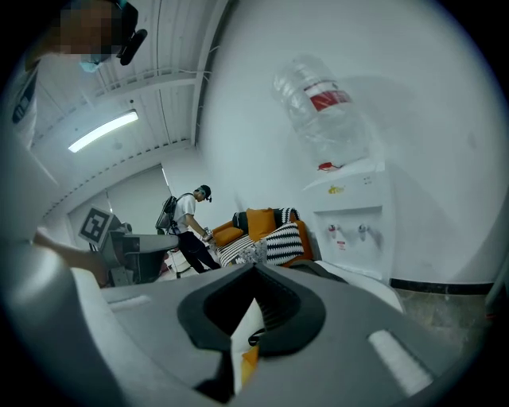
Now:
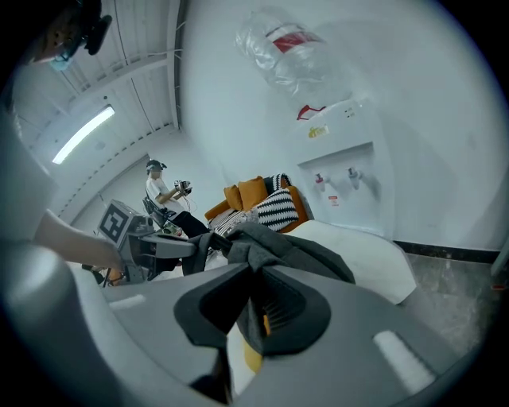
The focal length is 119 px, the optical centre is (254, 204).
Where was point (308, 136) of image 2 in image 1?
[328, 191]
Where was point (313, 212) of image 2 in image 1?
[322, 253]
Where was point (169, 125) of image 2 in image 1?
[186, 140]
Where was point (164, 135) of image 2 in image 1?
[179, 149]
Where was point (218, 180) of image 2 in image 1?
[228, 203]
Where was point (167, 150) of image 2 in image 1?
[180, 163]
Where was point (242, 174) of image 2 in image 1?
[252, 203]
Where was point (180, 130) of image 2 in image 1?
[196, 148]
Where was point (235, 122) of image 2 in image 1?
[253, 153]
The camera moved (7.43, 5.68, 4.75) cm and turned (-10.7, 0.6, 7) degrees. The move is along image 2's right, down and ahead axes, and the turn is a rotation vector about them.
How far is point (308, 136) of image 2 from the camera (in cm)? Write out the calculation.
In image 1: (328, 191)
Lens distortion: too large to triangulate
Depth by eye ≈ 29.9 cm
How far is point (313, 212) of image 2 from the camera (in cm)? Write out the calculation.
In image 1: (322, 253)
Lens distortion: too large to triangulate
Depth by eye ≈ 47.0 cm
